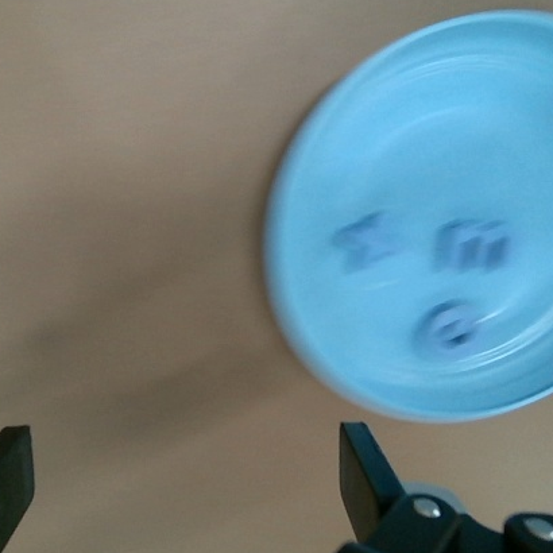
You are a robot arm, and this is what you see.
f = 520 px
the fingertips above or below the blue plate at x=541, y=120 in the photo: Below
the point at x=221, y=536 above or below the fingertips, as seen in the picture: Below
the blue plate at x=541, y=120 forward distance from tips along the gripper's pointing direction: 10.1 cm
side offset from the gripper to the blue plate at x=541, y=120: Right: 16.9 cm
